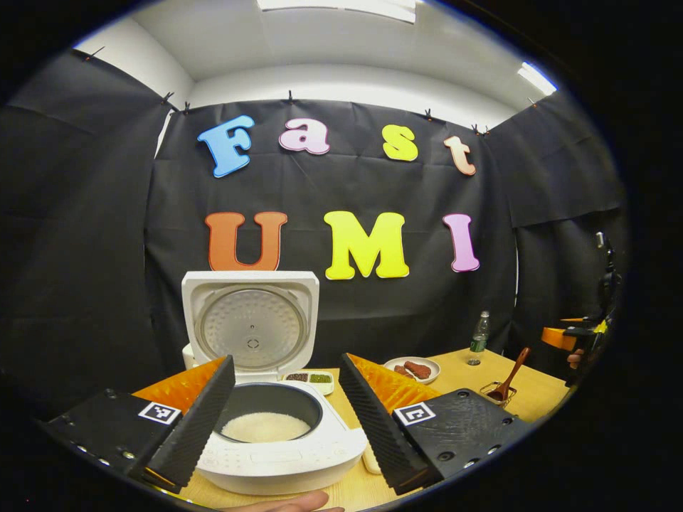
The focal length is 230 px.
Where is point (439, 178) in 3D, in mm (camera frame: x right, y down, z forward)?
(453, -386, 900)

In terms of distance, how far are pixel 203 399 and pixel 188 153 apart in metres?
1.031

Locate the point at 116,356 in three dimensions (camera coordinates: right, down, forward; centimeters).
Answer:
(-72.2, 39.4, 39.4)

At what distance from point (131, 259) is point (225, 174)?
0.519 meters

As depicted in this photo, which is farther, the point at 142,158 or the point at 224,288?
the point at 142,158

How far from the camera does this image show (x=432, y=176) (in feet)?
2.950

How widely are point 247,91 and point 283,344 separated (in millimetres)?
1278

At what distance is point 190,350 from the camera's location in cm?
41.7

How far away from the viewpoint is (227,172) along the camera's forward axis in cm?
75.6

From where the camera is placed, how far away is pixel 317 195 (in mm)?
827

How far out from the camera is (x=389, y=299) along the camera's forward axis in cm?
83.8

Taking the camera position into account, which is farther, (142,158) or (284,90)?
(284,90)

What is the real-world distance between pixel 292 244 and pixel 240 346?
49.4 centimetres

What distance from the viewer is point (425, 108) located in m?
0.980

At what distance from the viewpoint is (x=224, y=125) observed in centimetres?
75.2

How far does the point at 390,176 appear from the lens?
875 millimetres

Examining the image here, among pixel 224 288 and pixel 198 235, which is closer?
pixel 224 288
